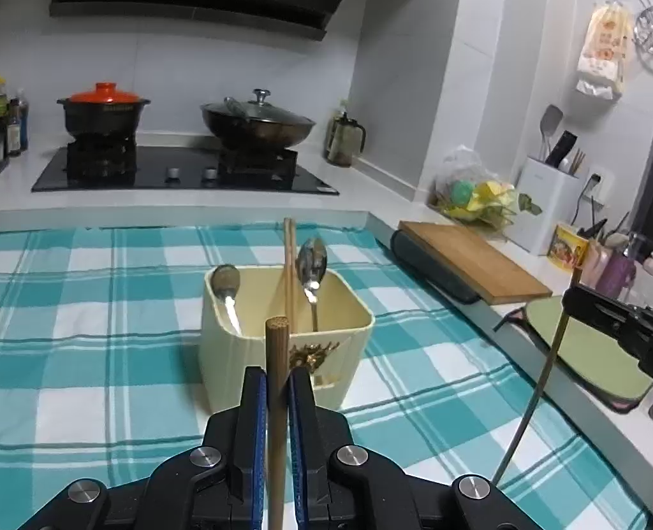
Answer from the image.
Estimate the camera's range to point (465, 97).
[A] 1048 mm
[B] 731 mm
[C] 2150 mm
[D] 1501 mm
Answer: [A] 1048 mm
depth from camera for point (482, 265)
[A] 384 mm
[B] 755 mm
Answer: [B] 755 mm
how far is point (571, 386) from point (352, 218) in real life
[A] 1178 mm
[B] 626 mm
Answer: [B] 626 mm
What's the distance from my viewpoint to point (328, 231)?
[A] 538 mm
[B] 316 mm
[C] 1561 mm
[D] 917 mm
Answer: [D] 917 mm
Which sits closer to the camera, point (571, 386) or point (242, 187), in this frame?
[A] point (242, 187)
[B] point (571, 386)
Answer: [B] point (571, 386)
